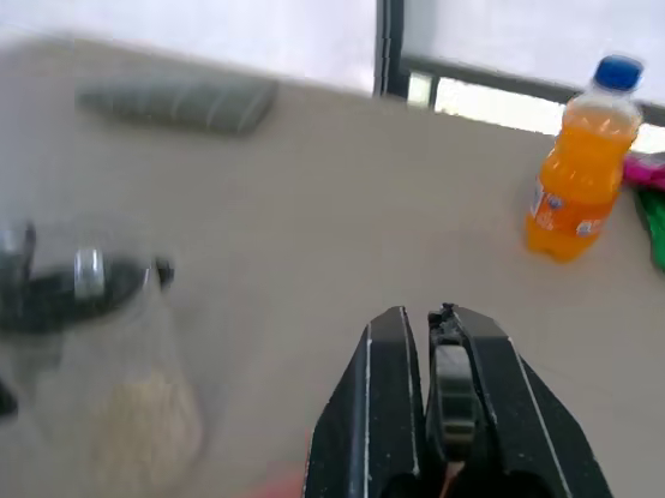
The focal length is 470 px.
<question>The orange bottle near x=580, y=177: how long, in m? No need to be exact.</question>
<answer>I make the orange bottle near x=580, y=177 about 0.16 m.</answer>
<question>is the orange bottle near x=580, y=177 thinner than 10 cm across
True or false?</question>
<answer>True</answer>
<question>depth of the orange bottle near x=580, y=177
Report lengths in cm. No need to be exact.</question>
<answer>It's roughly 36 cm from the lens.</answer>
